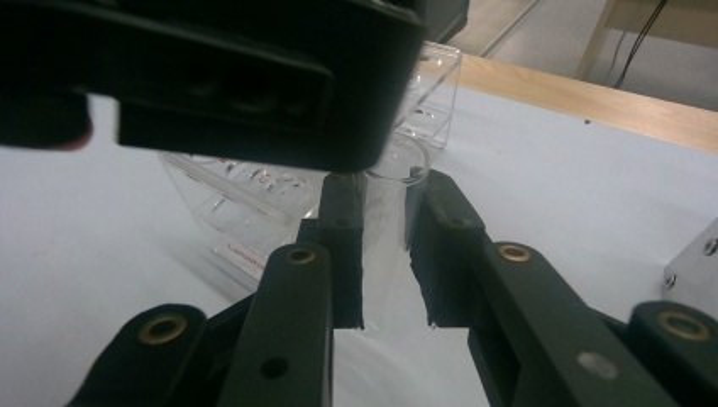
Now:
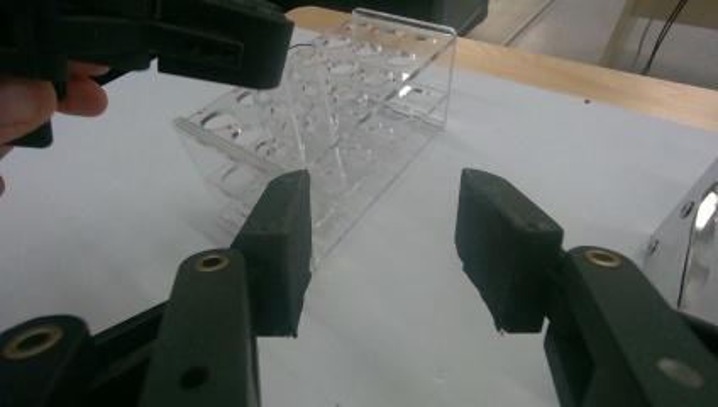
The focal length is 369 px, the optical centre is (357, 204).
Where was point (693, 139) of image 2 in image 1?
[695, 163]
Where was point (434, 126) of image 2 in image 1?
[435, 148]
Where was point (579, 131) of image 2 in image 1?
[583, 153]
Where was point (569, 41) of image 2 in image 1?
[547, 50]
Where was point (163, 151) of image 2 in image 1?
[143, 174]
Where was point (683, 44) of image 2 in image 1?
[652, 56]
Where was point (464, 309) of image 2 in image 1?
hidden
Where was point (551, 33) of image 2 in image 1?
[529, 41]
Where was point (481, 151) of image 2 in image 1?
[485, 175]
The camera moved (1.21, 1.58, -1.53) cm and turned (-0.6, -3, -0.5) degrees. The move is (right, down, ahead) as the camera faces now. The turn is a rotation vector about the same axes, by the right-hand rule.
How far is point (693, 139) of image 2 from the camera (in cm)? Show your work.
Match in image 1: (695, 163)
Lens distortion: small
Corrected for the turn = (695, 163) rotated by (0.6, 3, 0.5) degrees = (733, 160)
Parallax in x = 733 − 693 = 40 px
Pixels from centre = 733 − 357 = 376 px
Depth = (focal length × move right − pixels from centre × move ahead) / parallax = (369 × 1.21 − 376 × (-1.53)) / 40 = (446.49 − (-575.28)) / 40 = 1021.77 / 40 = 25.5 cm
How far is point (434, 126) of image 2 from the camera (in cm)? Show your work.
Match in image 1: (435, 148)
Lens distortion: small
Corrected for the turn = (435, 148) rotated by (0.6, 3, 0.5) degrees = (456, 144)
Parallax in x = 456 − 434 = 22 px
Pixels from centre = 456 − 357 = 99 px
Depth = (focal length × move right − pixels from centre × move ahead) / parallax = (369 × 1.21 − 99 × (-1.53)) / 22 = (446.49 − (-151.47)) / 22 = 597.96 / 22 = 27.2 cm
